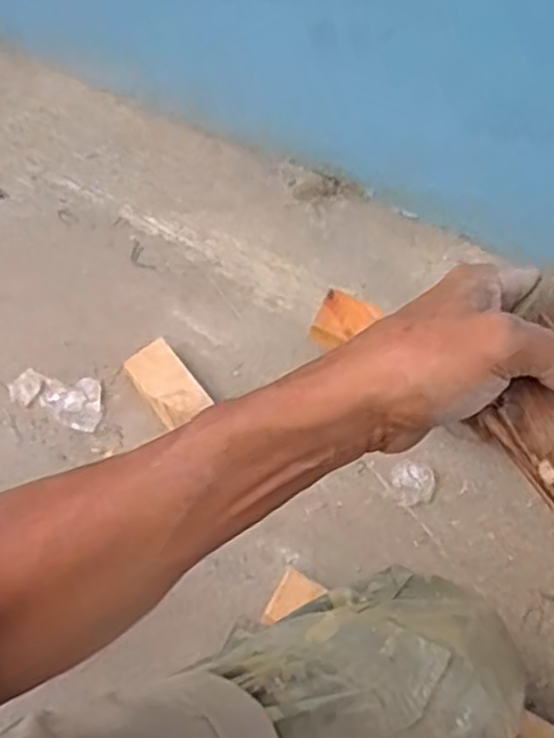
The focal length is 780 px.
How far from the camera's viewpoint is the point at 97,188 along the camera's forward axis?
3.446ft

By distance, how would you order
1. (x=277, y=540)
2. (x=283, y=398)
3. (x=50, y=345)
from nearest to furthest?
(x=283, y=398), (x=277, y=540), (x=50, y=345)

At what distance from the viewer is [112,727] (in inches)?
18.43

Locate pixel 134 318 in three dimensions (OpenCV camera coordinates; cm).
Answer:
(-17.6, -6.3, 96.5)

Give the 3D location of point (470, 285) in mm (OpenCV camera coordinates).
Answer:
(83, -36, 331)

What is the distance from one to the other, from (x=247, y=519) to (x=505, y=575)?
57.0 centimetres

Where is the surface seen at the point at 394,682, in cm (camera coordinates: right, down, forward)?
(8.4, 22.3, 55.6)

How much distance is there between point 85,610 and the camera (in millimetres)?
343

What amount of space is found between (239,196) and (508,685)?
0.68 meters

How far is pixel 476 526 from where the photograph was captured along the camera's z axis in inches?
33.81

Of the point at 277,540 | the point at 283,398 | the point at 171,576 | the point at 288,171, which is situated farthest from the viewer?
the point at 288,171

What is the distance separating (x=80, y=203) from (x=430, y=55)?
19.06 inches

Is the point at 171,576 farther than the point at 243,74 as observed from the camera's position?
No

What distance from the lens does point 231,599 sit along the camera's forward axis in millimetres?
810

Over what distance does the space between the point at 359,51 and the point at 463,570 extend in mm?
617

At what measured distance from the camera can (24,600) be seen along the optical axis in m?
0.33

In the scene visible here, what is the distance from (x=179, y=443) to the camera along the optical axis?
13.19 inches

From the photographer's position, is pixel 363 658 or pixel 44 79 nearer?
pixel 363 658

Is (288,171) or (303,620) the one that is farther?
(288,171)

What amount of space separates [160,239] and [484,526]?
0.54 metres

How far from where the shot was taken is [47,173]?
105.6cm

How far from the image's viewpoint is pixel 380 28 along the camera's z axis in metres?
0.90

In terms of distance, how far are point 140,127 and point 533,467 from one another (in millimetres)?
904
